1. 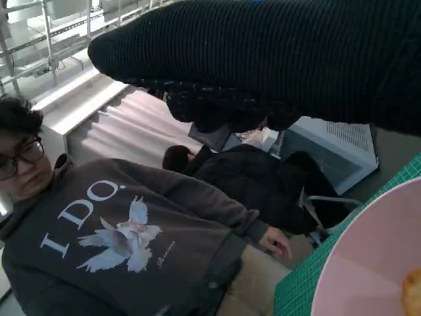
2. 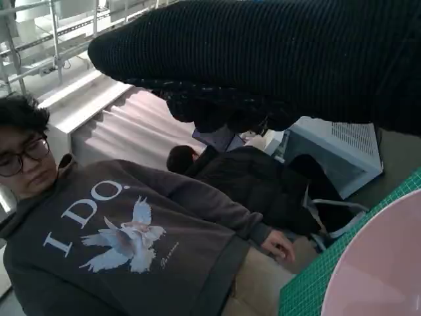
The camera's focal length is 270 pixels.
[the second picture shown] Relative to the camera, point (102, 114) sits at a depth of three hundred seventy-three centimetres.
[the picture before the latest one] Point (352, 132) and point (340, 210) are sixty-four centimetres apart.
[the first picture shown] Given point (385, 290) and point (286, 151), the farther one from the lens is point (286, 151).
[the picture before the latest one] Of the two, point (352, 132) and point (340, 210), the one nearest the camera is point (340, 210).
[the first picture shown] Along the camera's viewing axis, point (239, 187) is one hundred twenty-nine centimetres out.
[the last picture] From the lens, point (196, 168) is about one hundred forty-four centimetres away.
